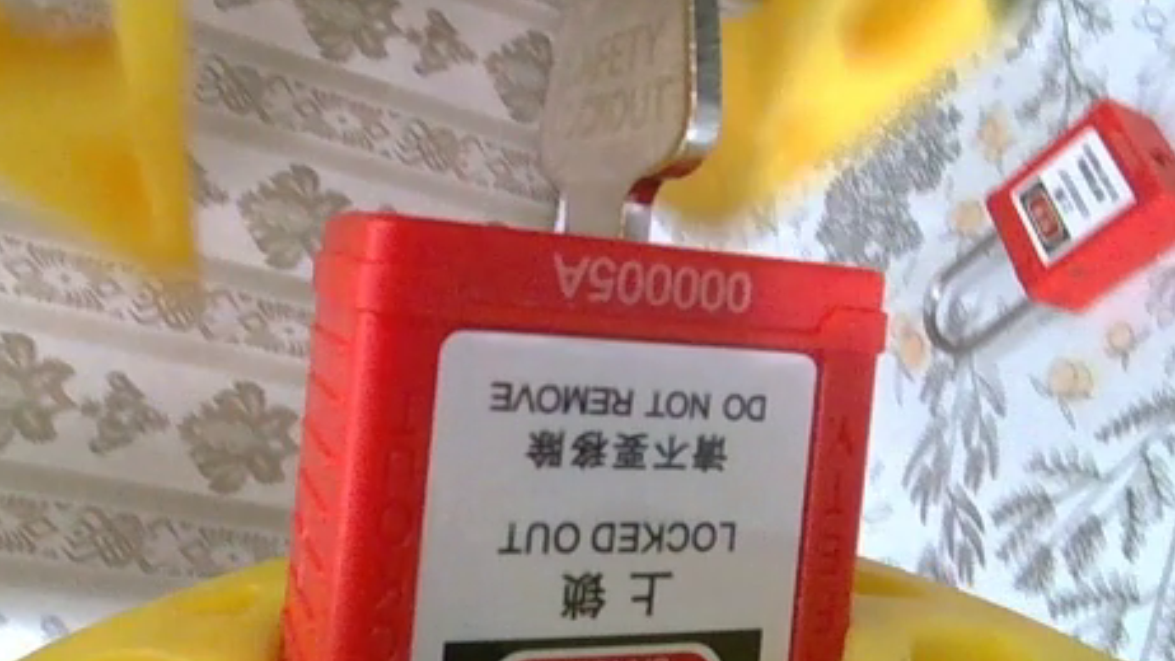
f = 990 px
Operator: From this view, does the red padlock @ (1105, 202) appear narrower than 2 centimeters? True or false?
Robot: false
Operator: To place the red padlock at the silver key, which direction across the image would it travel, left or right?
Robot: left
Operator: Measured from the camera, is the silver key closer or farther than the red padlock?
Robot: closer
